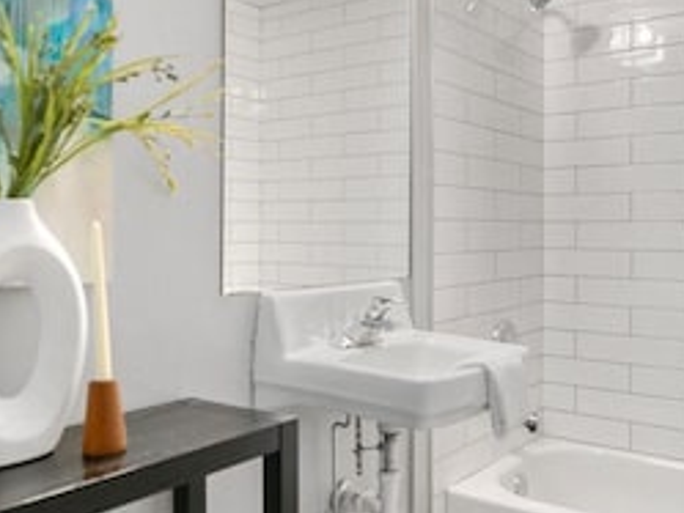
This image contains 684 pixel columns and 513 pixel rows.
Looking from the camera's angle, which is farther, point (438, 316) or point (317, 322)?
point (438, 316)

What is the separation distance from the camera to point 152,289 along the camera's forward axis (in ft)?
4.90

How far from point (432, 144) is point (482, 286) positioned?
1.78 feet

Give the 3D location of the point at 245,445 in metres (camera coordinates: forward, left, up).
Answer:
(1.28, 0.16, -0.32)

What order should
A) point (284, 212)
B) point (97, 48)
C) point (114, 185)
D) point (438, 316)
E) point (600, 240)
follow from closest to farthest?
point (97, 48) → point (114, 185) → point (284, 212) → point (438, 316) → point (600, 240)

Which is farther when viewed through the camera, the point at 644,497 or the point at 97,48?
the point at 644,497

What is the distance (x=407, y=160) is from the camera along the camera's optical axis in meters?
2.14

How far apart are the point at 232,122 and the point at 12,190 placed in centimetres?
60

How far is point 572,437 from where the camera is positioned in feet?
9.17

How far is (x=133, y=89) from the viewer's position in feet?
4.77

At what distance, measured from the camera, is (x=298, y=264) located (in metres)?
1.83

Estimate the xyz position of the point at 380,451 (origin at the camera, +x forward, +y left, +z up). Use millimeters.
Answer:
(1910, -105, -497)

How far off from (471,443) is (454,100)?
1122mm

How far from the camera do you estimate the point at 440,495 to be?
2.32 meters

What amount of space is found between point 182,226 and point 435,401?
2.09 feet

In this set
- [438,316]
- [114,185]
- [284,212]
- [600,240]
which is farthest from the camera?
[600,240]

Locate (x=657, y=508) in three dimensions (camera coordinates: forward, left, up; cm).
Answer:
(255, -111, -88)

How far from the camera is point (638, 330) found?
8.68ft

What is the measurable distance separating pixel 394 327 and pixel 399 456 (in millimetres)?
354

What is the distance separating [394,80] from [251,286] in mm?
791

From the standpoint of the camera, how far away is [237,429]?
131 cm

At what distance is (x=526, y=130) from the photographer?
8.98 feet

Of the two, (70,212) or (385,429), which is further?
(385,429)
